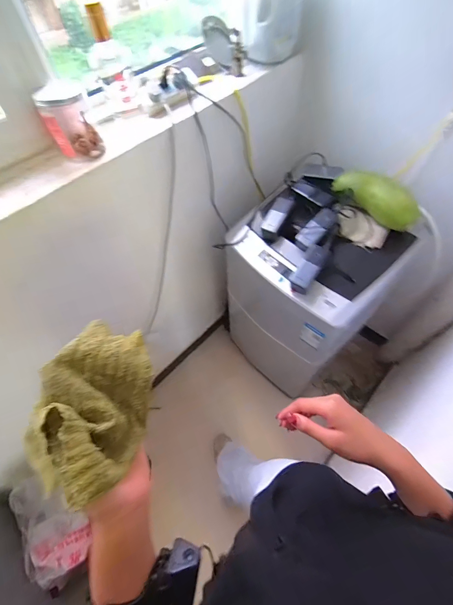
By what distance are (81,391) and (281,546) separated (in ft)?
1.031

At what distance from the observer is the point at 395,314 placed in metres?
1.126

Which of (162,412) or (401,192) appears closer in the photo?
(401,192)

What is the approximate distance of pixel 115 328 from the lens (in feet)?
2.503

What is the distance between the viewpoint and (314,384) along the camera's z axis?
137.9cm

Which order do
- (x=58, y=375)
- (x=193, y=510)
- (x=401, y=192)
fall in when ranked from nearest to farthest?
(x=58, y=375) < (x=401, y=192) < (x=193, y=510)

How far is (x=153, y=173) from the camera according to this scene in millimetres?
699

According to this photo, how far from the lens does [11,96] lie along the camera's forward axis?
20.59 inches

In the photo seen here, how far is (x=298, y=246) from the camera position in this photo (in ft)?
2.685

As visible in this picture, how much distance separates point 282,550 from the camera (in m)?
0.351

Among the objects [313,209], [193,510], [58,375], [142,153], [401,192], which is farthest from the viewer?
[193,510]

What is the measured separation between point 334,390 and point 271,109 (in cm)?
126.9

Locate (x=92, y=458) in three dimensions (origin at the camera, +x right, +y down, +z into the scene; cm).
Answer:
(-11.0, 12.8, 23.1)

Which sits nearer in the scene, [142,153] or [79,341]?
[79,341]

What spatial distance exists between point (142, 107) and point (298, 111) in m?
0.676

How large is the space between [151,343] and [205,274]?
1.495 feet

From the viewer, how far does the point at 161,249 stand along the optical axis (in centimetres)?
86.5

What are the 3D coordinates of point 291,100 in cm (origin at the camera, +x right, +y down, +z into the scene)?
(24.4, -76.0, 106.4)

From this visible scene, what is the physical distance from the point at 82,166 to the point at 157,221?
217 mm

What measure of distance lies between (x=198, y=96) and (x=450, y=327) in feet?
3.717

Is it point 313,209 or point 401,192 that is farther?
point 313,209

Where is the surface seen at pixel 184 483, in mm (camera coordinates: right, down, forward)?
(-207, 883, 1383)

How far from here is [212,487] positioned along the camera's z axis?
142.6 cm
